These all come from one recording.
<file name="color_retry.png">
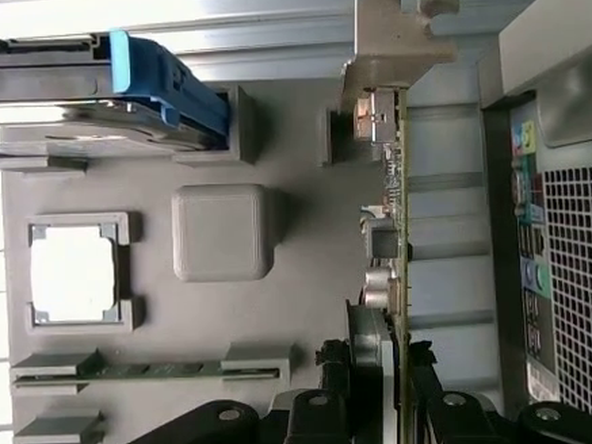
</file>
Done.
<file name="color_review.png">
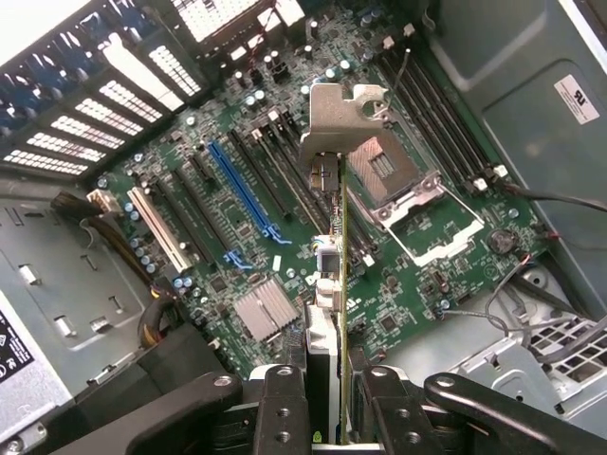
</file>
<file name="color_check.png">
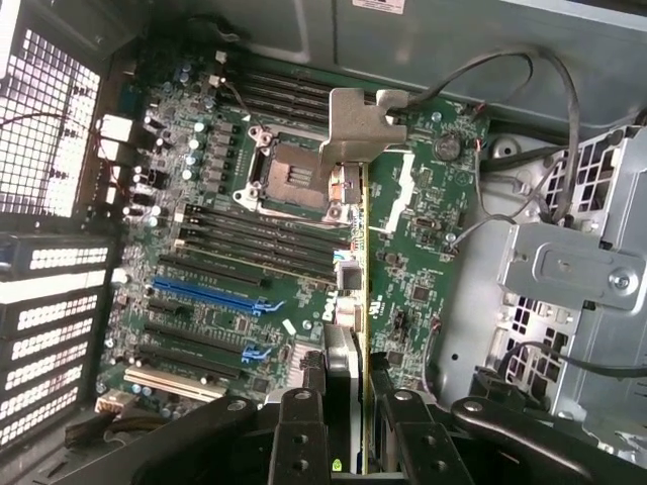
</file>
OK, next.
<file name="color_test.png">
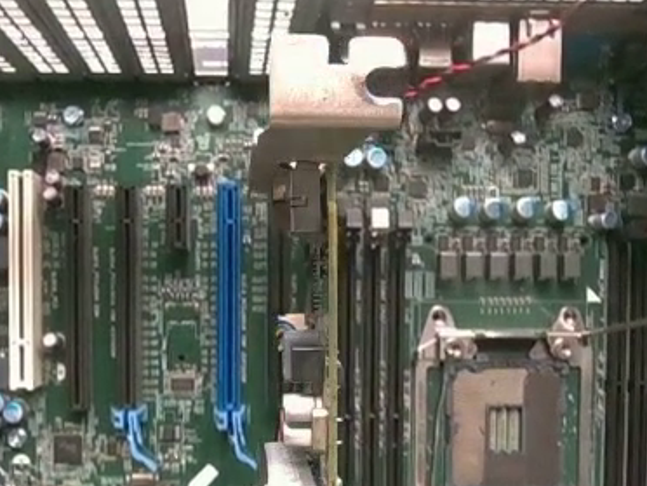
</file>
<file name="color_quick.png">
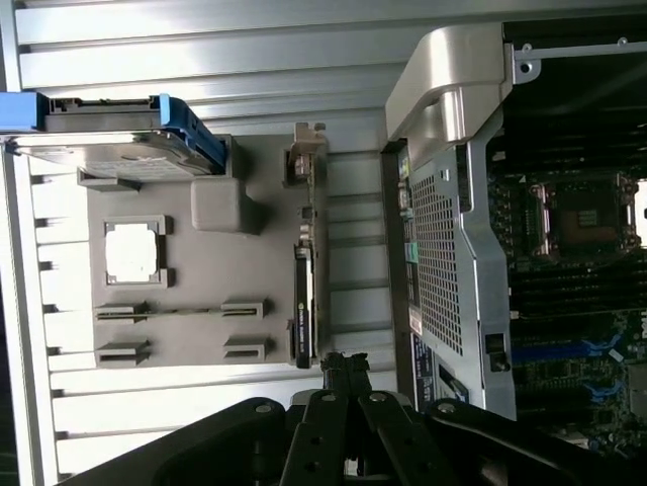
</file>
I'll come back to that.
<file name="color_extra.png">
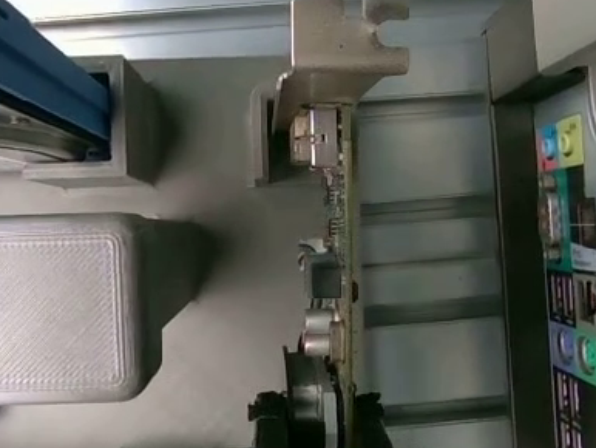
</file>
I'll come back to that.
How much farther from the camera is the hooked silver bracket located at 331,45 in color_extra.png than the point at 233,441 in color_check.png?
1.3 inches.
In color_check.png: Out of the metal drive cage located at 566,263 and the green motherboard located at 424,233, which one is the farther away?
The green motherboard.
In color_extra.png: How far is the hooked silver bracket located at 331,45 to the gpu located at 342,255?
2.1 inches.
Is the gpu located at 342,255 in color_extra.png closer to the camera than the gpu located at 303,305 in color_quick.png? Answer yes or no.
Yes.
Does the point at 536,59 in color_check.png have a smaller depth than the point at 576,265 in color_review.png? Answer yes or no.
Yes.
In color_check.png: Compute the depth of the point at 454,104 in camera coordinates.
13.0 inches.
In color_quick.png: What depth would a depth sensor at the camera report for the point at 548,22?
7.9 inches.
